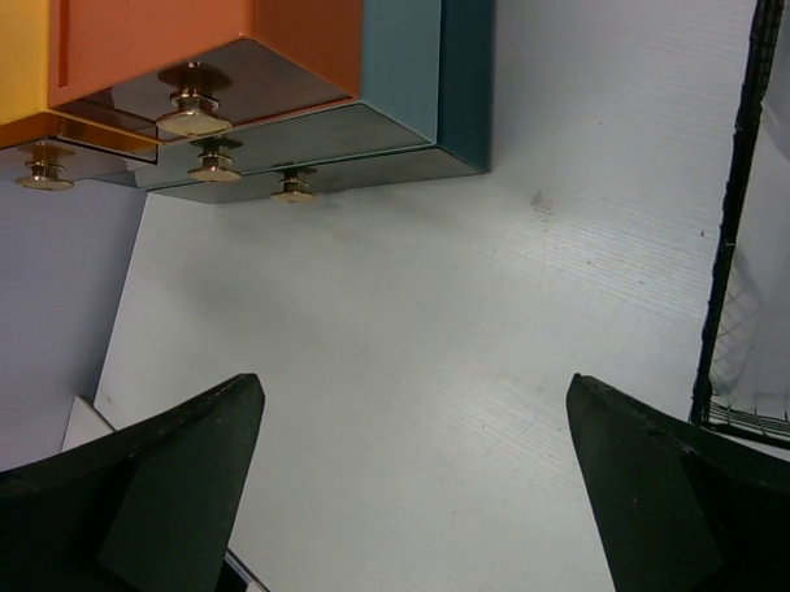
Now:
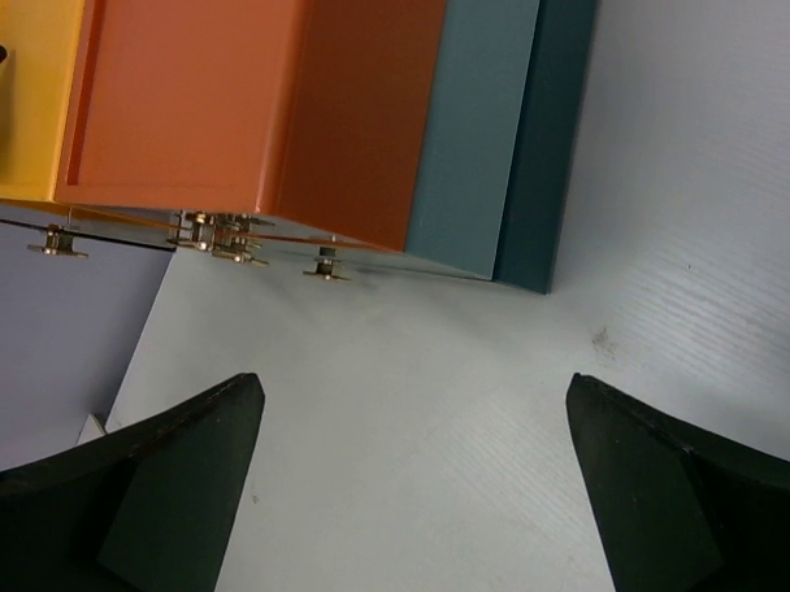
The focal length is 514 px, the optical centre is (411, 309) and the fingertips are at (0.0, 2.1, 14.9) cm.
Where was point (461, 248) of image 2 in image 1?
[407, 98]
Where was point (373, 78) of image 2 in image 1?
out of view
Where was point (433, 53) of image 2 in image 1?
out of view
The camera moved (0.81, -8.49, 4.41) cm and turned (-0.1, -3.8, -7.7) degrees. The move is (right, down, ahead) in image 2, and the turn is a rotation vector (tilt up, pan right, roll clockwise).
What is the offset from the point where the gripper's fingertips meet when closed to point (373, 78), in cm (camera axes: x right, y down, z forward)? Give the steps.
Match in image 1: out of view, so can't triangulate
Depth ≈ 18.2 cm
Right of the camera = (x - centre x) * depth / focal length = (373 - 411) * 18.2 / 514 = -1.3 cm
Down from the camera = (y - centre y) * depth / focal length = (78 - 309) * 18.2 / 514 = -8.2 cm
From the fingertips = (right, down, depth) - fingertips = (-1.3, -8.2, 18.2) - (0.0, 2.1, 14.9) = (-1.3, -10.3, 3.3) cm
Between the fingers? no
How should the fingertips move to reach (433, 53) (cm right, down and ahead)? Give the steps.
Match in image 1: out of view, so can't triangulate
Depth ≈ 20.7 cm
Right of the camera = (x - centre x) * depth / focal length = (433 - 411) * 20.7 / 514 = 0.9 cm
Down from the camera = (y - centre y) * depth / focal length = (53 - 309) * 20.7 / 514 = -10.3 cm
From the fingertips = (right, down, depth) - fingertips = (0.9, -10.3, 20.7) - (0.0, 2.1, 14.9) = (0.9, -12.4, 5.8) cm
Between the fingers? no
